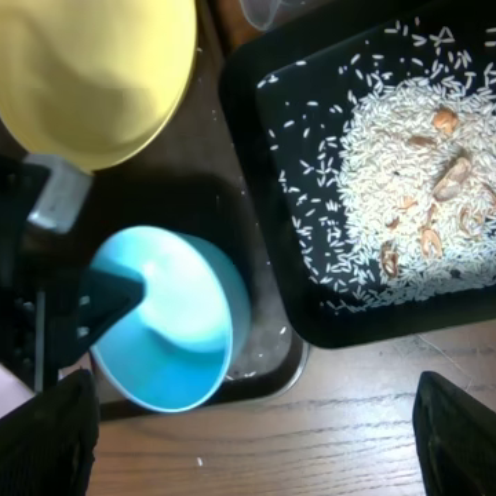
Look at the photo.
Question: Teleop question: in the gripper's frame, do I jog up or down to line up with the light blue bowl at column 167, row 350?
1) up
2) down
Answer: 2

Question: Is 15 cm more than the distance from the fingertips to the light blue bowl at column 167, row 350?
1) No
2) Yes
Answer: 1

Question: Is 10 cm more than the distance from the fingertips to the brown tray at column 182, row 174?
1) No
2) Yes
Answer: 1

